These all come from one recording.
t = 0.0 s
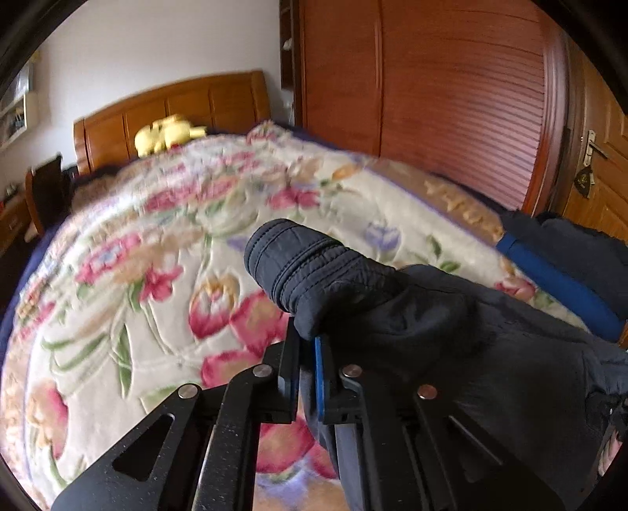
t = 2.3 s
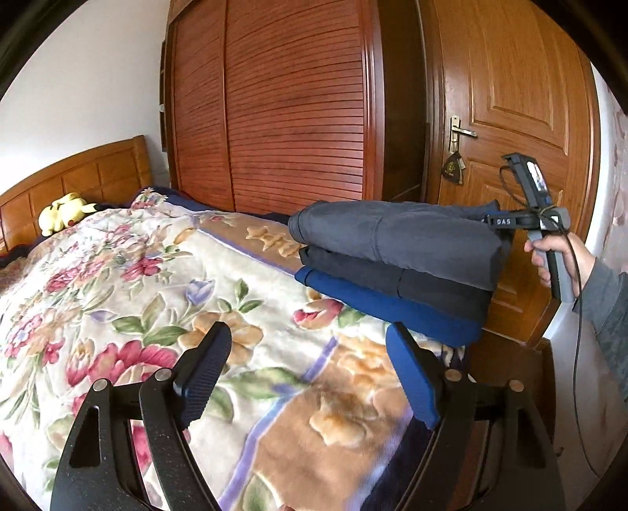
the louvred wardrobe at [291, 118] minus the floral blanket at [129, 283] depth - 16.4 cm
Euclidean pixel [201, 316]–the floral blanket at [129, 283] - 28.3 cm
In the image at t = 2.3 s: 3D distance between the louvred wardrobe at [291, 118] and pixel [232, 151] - 35.6 cm
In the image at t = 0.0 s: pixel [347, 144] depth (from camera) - 106.6 cm
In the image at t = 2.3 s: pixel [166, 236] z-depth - 71.3 cm
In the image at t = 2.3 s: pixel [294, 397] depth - 30.0 cm
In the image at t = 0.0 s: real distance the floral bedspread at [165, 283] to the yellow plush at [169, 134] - 113.1 cm
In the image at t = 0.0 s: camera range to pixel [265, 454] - 18.1 cm
